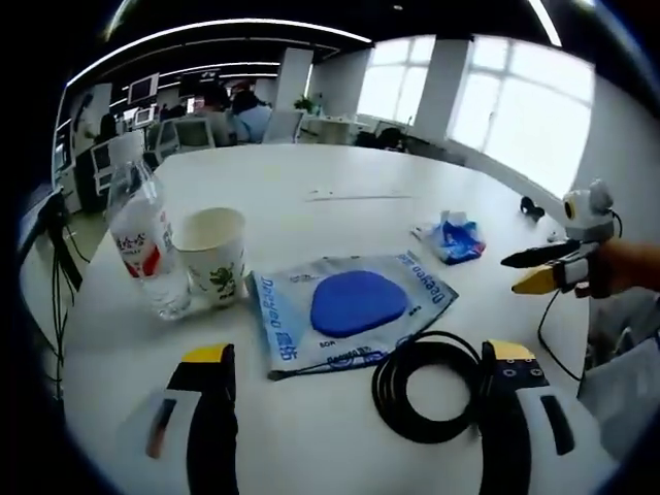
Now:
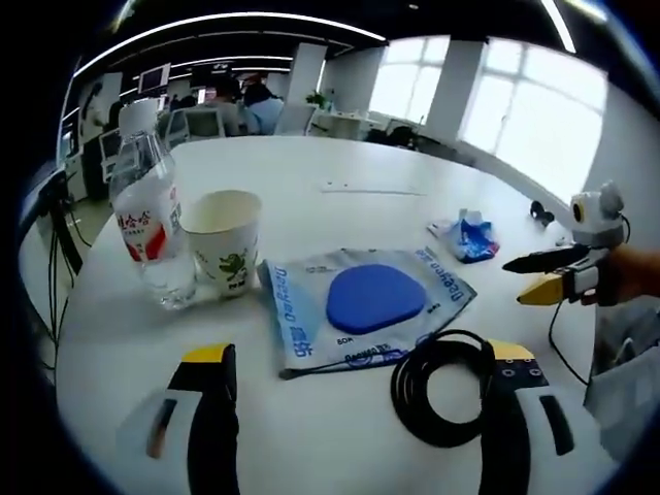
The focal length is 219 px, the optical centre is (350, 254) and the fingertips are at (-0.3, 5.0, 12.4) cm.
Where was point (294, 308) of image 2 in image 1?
[279, 315]
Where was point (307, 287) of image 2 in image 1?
[292, 295]
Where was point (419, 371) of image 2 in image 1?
[400, 372]
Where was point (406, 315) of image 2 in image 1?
[388, 318]
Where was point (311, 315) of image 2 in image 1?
[296, 321]
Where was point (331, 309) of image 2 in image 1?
[315, 315]
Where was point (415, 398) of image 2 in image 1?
[395, 397]
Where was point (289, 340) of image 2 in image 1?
[275, 345]
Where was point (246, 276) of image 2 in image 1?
[235, 287]
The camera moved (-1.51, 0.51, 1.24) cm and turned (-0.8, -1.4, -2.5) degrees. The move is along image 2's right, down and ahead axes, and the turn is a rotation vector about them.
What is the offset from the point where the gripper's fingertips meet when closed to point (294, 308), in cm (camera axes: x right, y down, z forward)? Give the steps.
Same point in image 1: (279, 315)
Lens distortion: too large to triangulate
Depth by eye: about 18.3 cm
Right of the camera: about -4.9 cm
Down from the camera: about 4.7 cm
Offset = (right, down, depth) - fingertips = (-4.9, 4.7, 18.3) - (-0.3, 5.0, 12.4) = (-4.6, -0.3, 5.9) cm
Would the fingertips close on that exact spot? no
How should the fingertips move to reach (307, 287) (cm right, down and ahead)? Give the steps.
Same point in image 1: (292, 295)
Lens distortion: too large to triangulate
Depth by eye: about 20.3 cm
Right of the camera = (x - centre x) * depth / focal length = (307 - 350) * 20.3 / 219 = -4.0 cm
Down from the camera = (y - centre y) * depth / focal length = (287 - 254) * 20.3 / 219 = 3.1 cm
Offset = (right, down, depth) - fingertips = (-4.0, 3.1, 20.3) - (-0.3, 5.0, 12.4) = (-3.7, -1.9, 7.9) cm
Would the fingertips close on that exact spot? no
